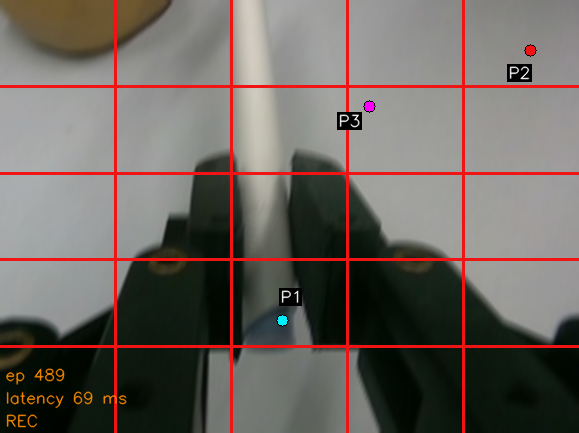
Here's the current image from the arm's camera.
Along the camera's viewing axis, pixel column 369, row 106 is 17.8 centimeters out.
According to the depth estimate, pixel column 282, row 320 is 9.0 centimeters from the camera.
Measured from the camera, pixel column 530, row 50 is 20.3 centimeters away.
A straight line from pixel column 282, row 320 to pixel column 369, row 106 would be 11.4 centimeters long.
